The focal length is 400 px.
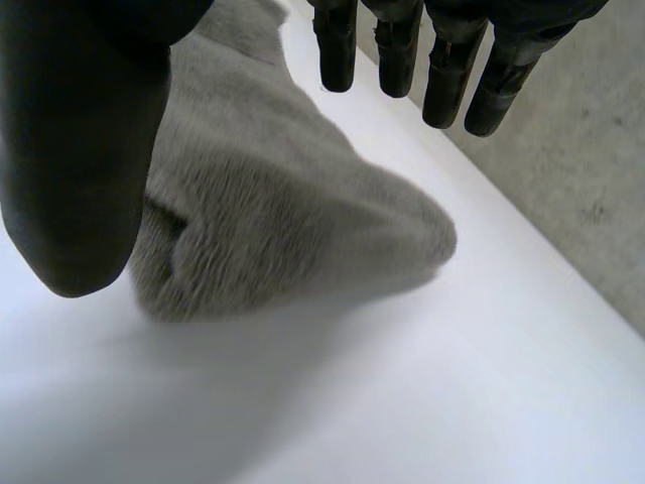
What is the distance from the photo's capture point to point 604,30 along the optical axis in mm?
518

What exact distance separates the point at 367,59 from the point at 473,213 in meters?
0.371

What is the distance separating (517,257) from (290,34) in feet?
1.521

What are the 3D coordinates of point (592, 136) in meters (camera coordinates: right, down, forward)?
(0.373, -0.139, 0.537)

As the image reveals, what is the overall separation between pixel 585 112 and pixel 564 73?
0.207ft

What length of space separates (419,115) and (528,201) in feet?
0.725

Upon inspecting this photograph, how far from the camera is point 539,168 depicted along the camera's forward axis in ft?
1.913

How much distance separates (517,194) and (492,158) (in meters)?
0.068

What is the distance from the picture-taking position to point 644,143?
1.645 ft

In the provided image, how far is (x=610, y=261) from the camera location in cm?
53.6

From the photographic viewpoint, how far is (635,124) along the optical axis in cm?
50.5

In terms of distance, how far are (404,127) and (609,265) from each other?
0.342m

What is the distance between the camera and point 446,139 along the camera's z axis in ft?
2.145

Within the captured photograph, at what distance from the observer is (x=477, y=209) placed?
538mm

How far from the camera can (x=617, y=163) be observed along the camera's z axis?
1.710 ft

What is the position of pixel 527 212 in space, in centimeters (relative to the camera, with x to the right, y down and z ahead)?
(31.6, -4.0, 59.8)

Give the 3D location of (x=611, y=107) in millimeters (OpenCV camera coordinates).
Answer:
(387, -174, 520)

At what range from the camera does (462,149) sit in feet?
2.153
